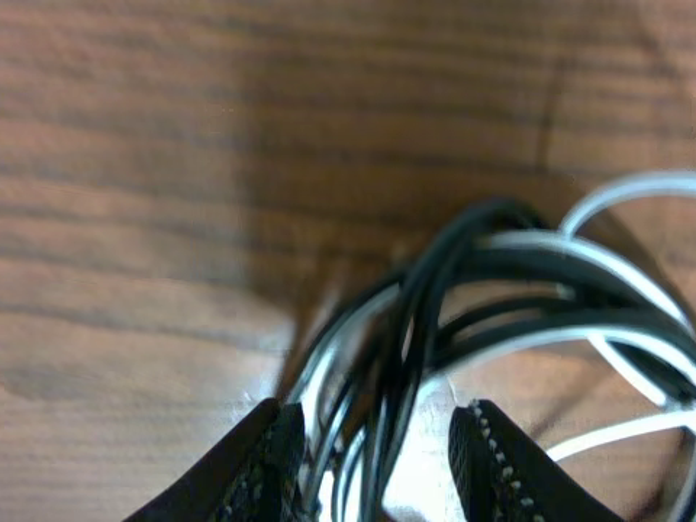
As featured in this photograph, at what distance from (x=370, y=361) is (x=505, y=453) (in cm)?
5.0

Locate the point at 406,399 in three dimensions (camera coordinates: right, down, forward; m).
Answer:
(0.014, 0.032, 0.107)

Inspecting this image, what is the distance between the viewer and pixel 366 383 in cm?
11.8

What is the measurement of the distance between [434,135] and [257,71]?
4.3 centimetres

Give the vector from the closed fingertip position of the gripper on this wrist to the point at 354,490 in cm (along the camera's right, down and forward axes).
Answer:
(-0.4, 2.5, 2.6)

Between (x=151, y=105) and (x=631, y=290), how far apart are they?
0.398 ft

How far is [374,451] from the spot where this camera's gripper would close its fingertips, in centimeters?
1.9

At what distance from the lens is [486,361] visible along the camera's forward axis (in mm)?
123

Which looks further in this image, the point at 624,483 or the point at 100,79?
the point at 624,483

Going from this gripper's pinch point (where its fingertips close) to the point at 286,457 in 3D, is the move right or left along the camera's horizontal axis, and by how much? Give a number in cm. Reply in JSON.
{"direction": "left", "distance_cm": 1.7}

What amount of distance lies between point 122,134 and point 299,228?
0.150ft

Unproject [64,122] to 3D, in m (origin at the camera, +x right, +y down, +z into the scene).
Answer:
(-0.065, -0.032, 0.112)

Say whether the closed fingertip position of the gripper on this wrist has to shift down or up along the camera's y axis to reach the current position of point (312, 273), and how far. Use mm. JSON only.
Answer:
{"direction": "up", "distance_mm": 31}

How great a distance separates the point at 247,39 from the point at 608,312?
10.4 centimetres

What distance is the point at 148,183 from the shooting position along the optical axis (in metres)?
0.11

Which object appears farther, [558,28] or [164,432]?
[164,432]

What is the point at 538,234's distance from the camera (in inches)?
4.31

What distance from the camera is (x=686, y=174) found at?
0.370 feet

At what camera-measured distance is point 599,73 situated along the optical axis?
0.355 ft

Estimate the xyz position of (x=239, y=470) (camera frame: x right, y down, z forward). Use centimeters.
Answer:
(-1.6, 3.0, 6.9)

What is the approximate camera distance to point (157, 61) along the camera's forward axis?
10.9cm

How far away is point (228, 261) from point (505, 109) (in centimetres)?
7.7

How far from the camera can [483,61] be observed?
0.11 m

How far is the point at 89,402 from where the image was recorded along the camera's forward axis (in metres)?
0.13
